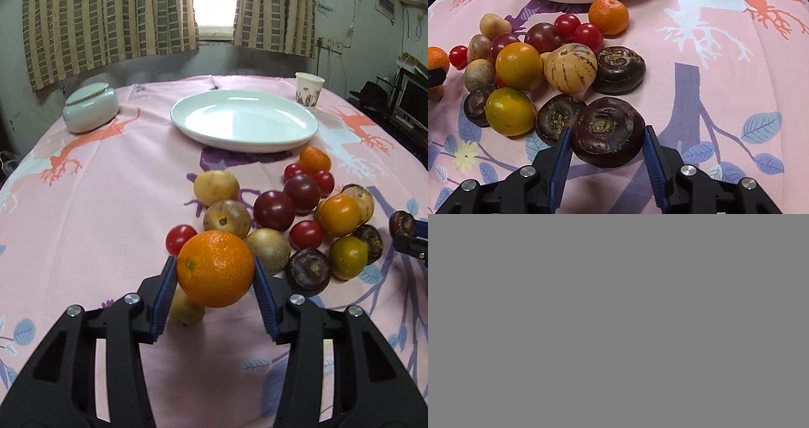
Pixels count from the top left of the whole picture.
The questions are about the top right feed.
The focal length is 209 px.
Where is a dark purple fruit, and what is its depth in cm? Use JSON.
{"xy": [608, 131], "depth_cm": 10.7}
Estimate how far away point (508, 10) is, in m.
0.297
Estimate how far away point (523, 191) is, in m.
0.063
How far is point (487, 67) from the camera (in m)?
0.188
